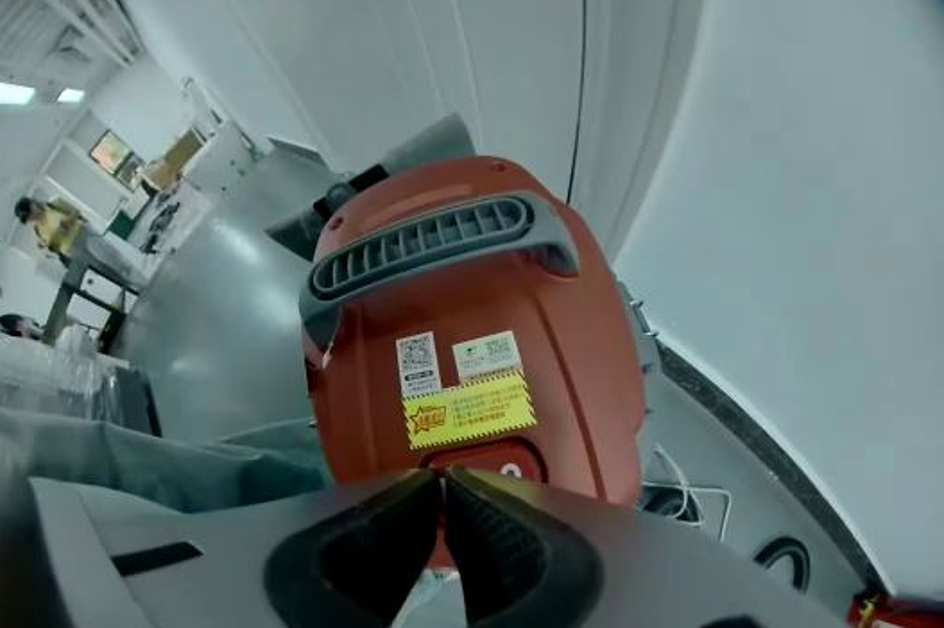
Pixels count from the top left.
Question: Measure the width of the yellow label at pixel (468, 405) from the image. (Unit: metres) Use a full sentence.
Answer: The yellow label at pixel (468, 405) has a width of 0.024 metres.

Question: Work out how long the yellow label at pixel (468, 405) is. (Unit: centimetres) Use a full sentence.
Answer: In the real world, the longest dimension of the yellow label at pixel (468, 405) is about 6.0 centimetres.

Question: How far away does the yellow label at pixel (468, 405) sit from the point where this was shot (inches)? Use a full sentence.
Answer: From the viewpoint of this photo, the yellow label at pixel (468, 405) is 4.9 inches away.

